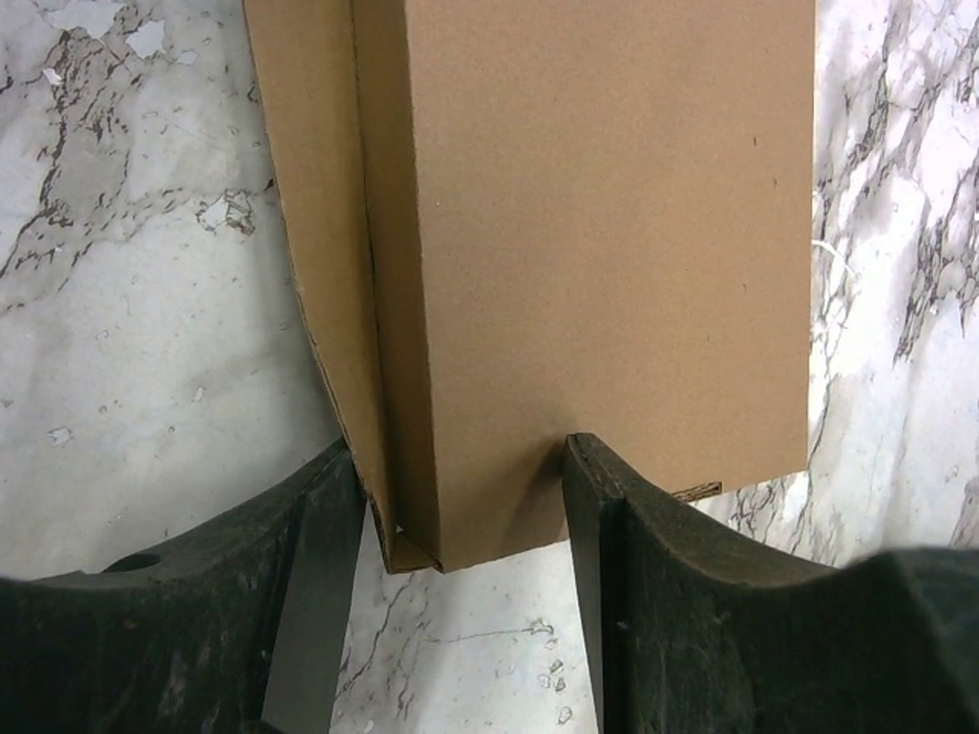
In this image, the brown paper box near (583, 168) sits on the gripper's right.
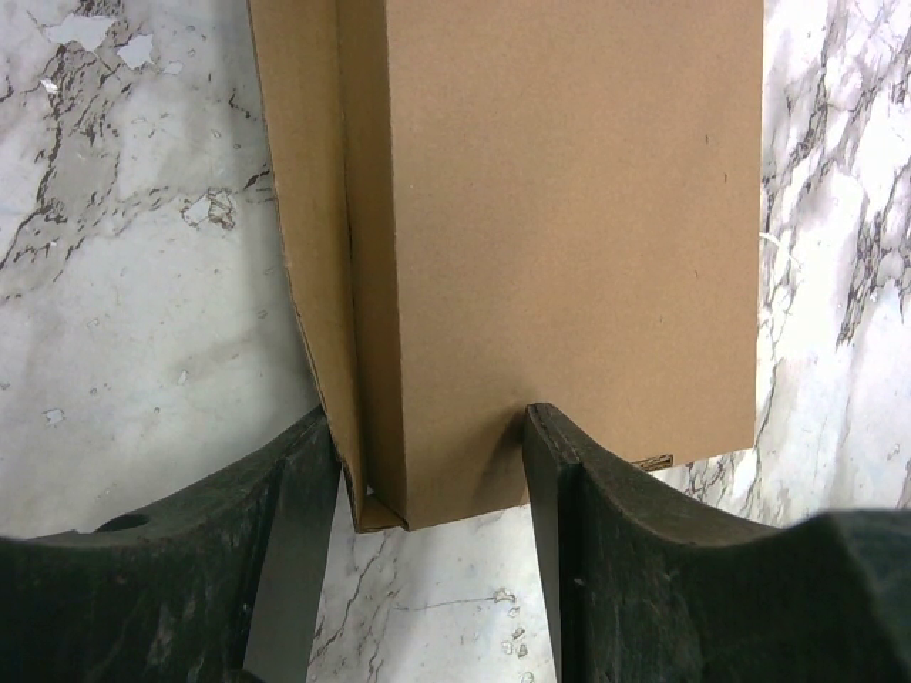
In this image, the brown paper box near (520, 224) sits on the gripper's right.
